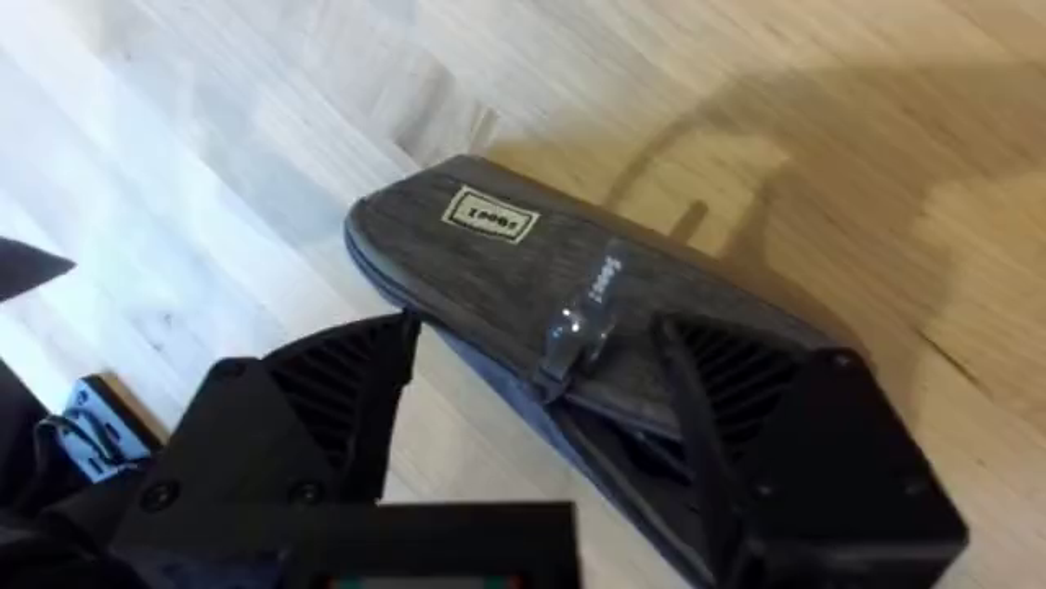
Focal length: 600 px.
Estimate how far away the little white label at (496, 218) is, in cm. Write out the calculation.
True span ≈ 3.6 cm
Edges: (451, 202), (528, 230)
Apparent span = √((528 - 451)² + (230 - 202)²) = 82 px
Depth = focal length × true span / apparent span = 600 × 3.6 / 82 = 26.3 cm
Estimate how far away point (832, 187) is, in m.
0.242
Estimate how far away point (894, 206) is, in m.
0.235
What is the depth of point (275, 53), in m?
0.325
